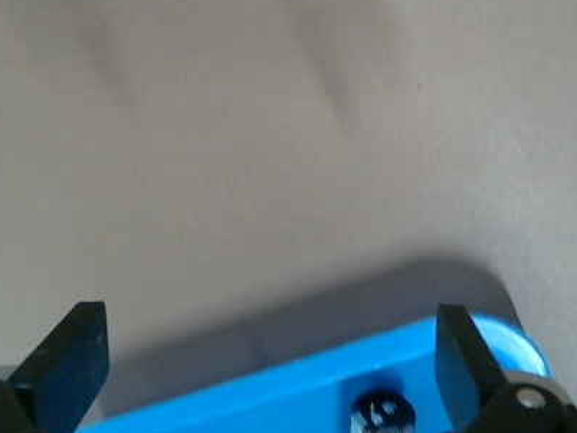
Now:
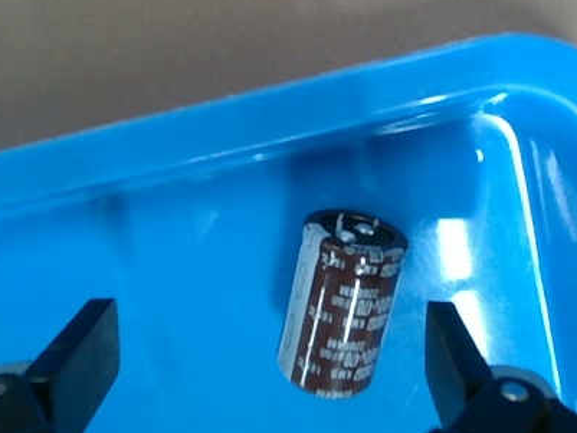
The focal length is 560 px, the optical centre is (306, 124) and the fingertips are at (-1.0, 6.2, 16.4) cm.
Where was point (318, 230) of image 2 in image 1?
[360, 418]
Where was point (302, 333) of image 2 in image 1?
out of view
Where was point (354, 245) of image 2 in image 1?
[382, 428]
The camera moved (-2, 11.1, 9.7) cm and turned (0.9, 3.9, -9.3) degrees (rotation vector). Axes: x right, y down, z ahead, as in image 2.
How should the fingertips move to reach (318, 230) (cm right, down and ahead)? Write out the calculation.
Same point in image 1: (360, 418)
Lens distortion: small
Corrected for the turn = (360, 418) rotated by (-0.9, -3.9, 9.3) degrees = (273, 431)
Shift in y = 431 - 230 = 201 px
Pixels from centre = 431 - 124 = 307 px
Depth = (focal length * move down - pixels from centre * move ahead) / shift = (560 * 11.1 - 307 * 9.7) / 201 = (6216 - 2977.9) / 201 = 3238.1 / 201 = 16.1 cm
Right of the camera = (x - centre x) * depth / focal length = (318 - 306) * 16.1 / 560 = 0.3 cm
Down from the camera = (y - centre y) * depth / focal length = (230 - 124) * 16.1 / 560 = 3.0 cm
From the fingertips = (right, down, depth) - fingertips = (0.3, 3.0, 16.1) - (-1.0, 6.2, 16.4) = (1.3, -3.2, -0.3) cm
Between the fingers? no
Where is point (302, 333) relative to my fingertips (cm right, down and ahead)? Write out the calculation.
Same point in image 1: out of view, so can't triangulate
Estimated depth: about 15.5 cm
Right of the camera = (x - centre x) * depth / focal length = (302 - 306) * 15.5 / 560 = -0.1 cm
Down from the camera = (y - centre y) * depth / focal length = (333 - 124) * 15.5 / 560 = 5.8 cm
From the fingertips = (right, down, depth) - fingertips = (-0.1, 5.8, 15.5) - (-1.0, 6.2, 16.4) = (0.9, -0.4, -0.9) cm
Between the fingers? yes
